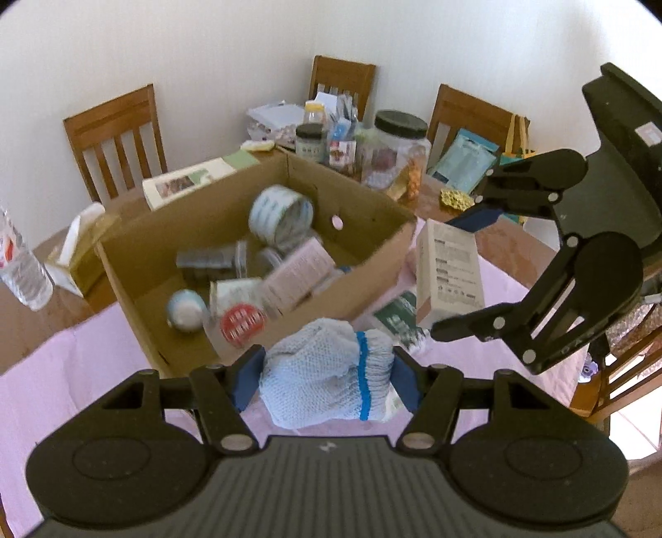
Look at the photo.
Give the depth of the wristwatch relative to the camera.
I can't find the wristwatch in this picture.
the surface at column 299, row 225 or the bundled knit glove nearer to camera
the bundled knit glove
